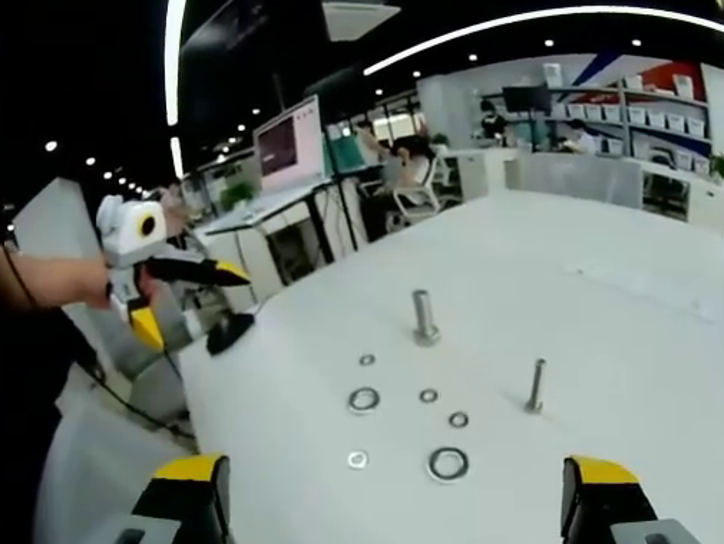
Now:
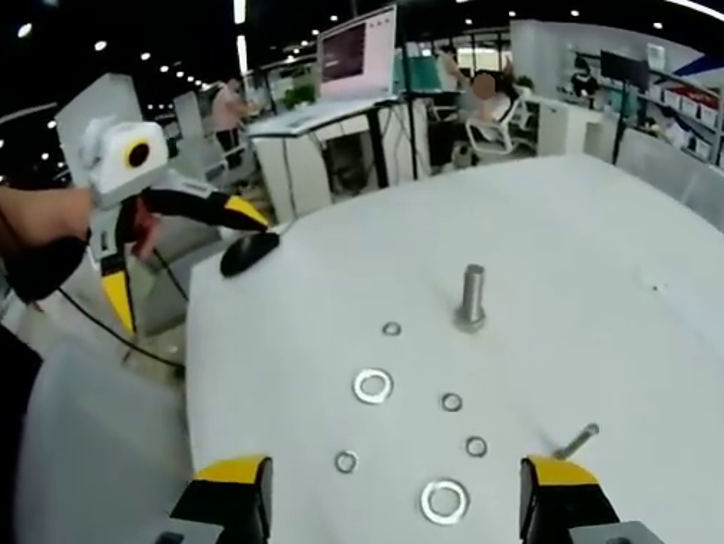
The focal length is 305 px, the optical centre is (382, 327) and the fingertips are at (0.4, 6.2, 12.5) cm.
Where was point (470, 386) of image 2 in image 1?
[442, 380]
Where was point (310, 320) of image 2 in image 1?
[297, 370]
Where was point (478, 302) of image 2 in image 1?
[430, 319]
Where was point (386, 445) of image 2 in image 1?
[386, 439]
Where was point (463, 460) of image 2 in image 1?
[451, 432]
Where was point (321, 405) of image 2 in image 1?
[324, 425]
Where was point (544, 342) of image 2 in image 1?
[492, 335]
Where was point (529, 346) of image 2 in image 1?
[481, 341]
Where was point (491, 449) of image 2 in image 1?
[470, 419]
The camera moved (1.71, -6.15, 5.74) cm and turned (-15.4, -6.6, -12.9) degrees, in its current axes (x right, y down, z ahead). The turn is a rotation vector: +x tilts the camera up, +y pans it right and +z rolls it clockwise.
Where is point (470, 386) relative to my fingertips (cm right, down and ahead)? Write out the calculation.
In image 1: (442, 380)
Lens distortion: small
Corrected for the turn = (442, 380) rotated by (15.4, 6.6, 12.9) degrees = (474, 315)
Shift in y = 315 - 386 = -71 px
Pixels from centre = 315 - 327 = -12 px
Depth = (focal length * move down - pixels from centre * move ahead) / shift = (305 * (-6.15) - (-12) * 5.74) / (-71) = (-1875.75 - (-68.88)) / (-71) = -1806.87 / (-71) = 25.4 cm
Right of the camera: about 7.7 cm
Down from the camera: about 5.1 cm
From the fingertips = (right, down, depth) - fingertips = (7.7, 5.1, 25.4) - (0.4, 6.2, 12.5) = (7.3, -1.1, 12.9) cm
Would closing now pinch that exact spot? no
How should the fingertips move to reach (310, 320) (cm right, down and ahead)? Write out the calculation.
In image 1: (297, 370)
Lens distortion: small
Corrected for the turn = (297, 370) rotated by (15.4, 6.6, 12.9) degrees = (335, 272)
Shift in y = 272 - 320 = -48 px
Pixels from centre = 272 - 327 = -55 px
Depth = (focal length * move down - pixels from centre * move ahead) / shift = (305 * (-6.15) - (-55) * 5.74) / (-48) = (-1875.75 - (-315.7)) / (-48) = -1560.05 / (-48) = 32.5 cm
Right of the camera = (x - centre x) * depth / focal length = (310 - 382) * 32.5 / 305 = -7.7 cm
Down from the camera = (y - centre y) * depth / focal length = (320 - 327) * 32.5 / 305 = -0.7 cm
From the fingertips = (right, down, depth) - fingertips = (-7.7, -0.7, 32.5) - (0.4, 6.2, 12.5) = (-8.1, -6.9, 20.0) cm
Would closing now pinch that exact spot? no
